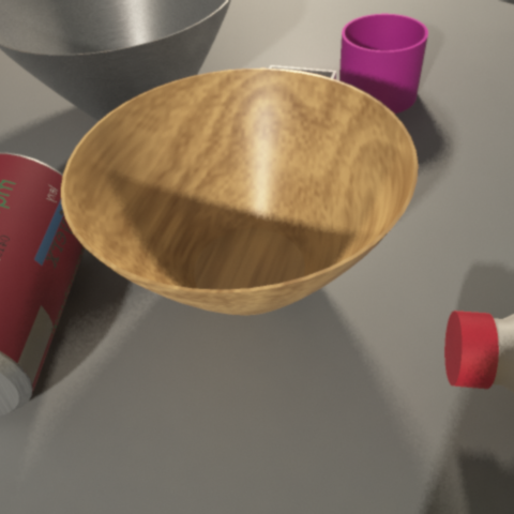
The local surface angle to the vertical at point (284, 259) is 90 degrees.
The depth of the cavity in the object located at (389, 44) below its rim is 0.046m.
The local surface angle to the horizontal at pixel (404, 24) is 89 degrees.
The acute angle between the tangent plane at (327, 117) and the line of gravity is 27 degrees.
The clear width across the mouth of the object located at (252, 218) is 0.153m.
